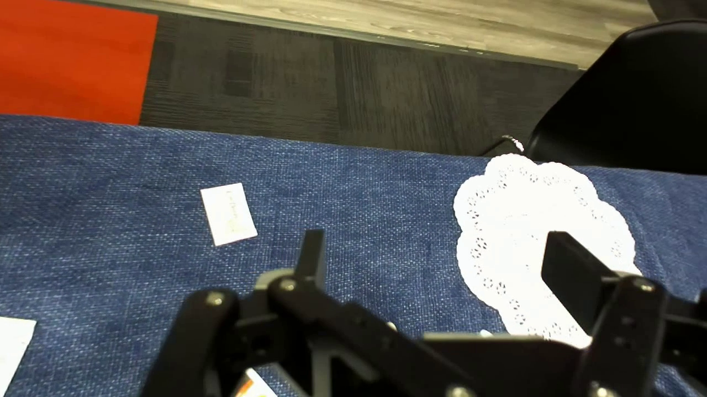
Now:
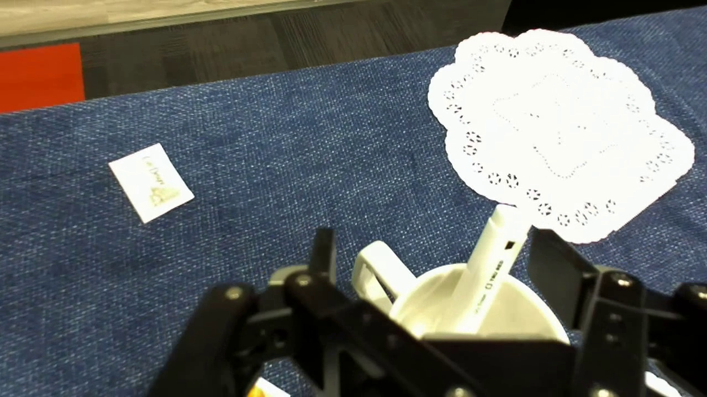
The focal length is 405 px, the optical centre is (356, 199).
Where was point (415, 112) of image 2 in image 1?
[441, 209]
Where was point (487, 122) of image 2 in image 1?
[495, 233]
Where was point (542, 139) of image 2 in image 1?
[535, 259]
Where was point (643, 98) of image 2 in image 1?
[627, 247]
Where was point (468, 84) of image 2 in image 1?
[489, 196]
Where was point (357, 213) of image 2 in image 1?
[374, 281]
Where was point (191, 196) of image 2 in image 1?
[255, 233]
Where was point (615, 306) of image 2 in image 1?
on the gripper
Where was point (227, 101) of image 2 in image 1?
[299, 160]
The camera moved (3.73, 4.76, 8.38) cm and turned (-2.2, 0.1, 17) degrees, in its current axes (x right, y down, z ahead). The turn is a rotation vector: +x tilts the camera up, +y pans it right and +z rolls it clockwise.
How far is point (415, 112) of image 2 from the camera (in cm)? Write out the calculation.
Same point in image 1: (441, 209)
Lens distortion: small
With the camera's turn undone = (441, 209) rotated by (2.2, -0.1, -17) degrees = (437, 168)
Parallax in y = 168 − 112 = 56 px
Pixels from centre = 168 − 199 = -31 px
Depth = (focal length × move down − pixels from centre × move ahead) / parallax = (405 × 4.76 − (-31) × 8.38) / 56 = (1927.8 − (-259.78)) / 56 = 2187.58 / 56 = 39.1 cm
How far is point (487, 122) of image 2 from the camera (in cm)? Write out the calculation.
Same point in image 1: (495, 233)
Lens distortion: small
With the camera's turn undone = (495, 233) rotated by (2.2, -0.1, -17) degrees = (496, 176)
Parallax in y = 176 − 122 = 54 px
Pixels from centre = 176 − 199 = -23 px
Depth = (focal length × move down − pixels from centre × move ahead) / parallax = (405 × 4.76 − (-23) × 8.38) / 54 = (1927.8 − (-192.74)) / 54 = 2120.54 / 54 = 39.3 cm
